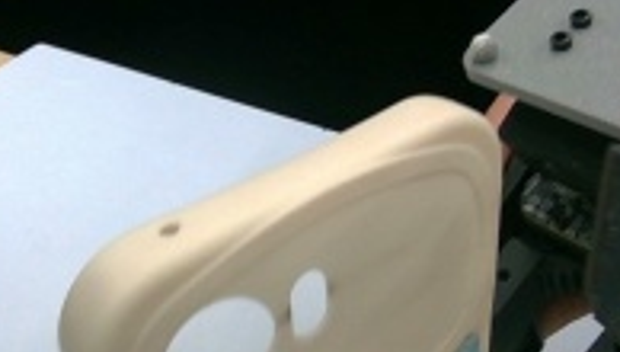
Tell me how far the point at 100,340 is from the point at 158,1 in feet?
3.646

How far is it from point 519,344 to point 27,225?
28.2 cm

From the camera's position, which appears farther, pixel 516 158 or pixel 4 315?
pixel 4 315

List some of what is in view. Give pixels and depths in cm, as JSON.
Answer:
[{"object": "case", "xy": [317, 331], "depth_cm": 11.2}]

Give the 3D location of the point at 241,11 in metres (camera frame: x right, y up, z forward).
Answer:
(-0.110, 0.260, 1.076)

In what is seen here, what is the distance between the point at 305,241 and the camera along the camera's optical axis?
0.330ft

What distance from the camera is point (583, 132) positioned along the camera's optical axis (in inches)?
6.57

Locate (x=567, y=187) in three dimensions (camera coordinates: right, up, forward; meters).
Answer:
(0.064, -0.002, 0.185)

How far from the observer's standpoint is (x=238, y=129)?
0.482 m

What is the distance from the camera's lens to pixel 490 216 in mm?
131

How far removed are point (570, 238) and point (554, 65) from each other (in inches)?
2.08

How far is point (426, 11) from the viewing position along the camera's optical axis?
964 millimetres

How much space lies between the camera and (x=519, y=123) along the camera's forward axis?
0.176m

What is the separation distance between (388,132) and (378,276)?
2.4 centimetres

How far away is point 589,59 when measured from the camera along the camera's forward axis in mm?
149

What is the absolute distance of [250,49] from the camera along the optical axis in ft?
3.632

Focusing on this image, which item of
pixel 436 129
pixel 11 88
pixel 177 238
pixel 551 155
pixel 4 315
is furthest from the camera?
pixel 11 88

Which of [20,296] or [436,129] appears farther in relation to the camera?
[20,296]
